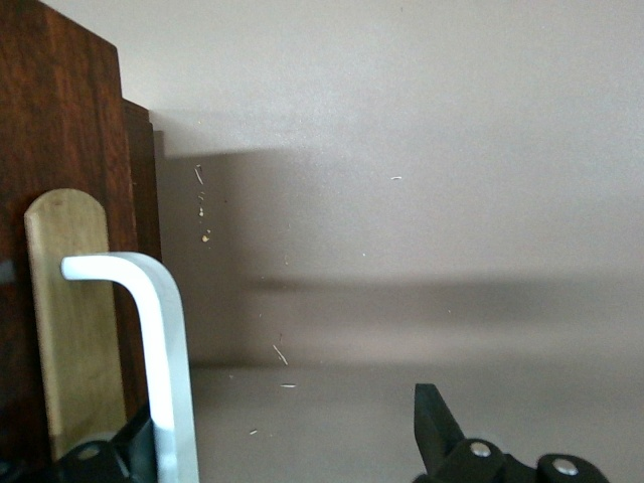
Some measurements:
Operator: Please tell me the depth of the surface at <131, 344> as seen from the camera. Reply in plain English.
Robot: 16.5 centimeters, roughly.
Operator: Please tell me the depth of the surface at <359, 454> as seen from the camera. Reply in plain English.
Robot: 28.6 centimeters, roughly.
Operator: Please tell me the depth of the surface at <498, 453> as seen from the camera. Reply in plain English.
Robot: 10.1 centimeters, roughly.
Operator: Please tell me the depth of the surface at <152, 248> as seen from the camera. Reply in plain English.
Robot: 27.4 centimeters, roughly.
